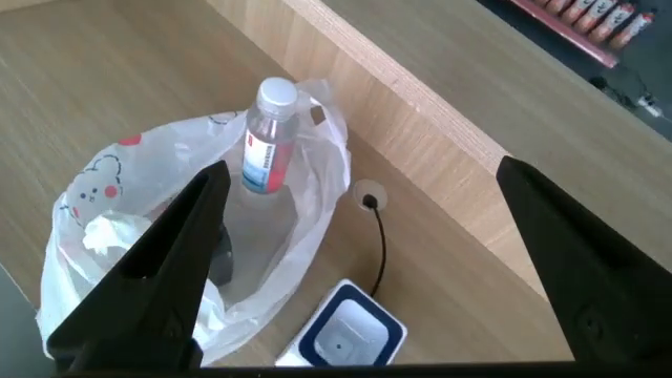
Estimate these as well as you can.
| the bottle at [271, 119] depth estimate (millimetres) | 347 |
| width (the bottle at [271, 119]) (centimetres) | 5 |
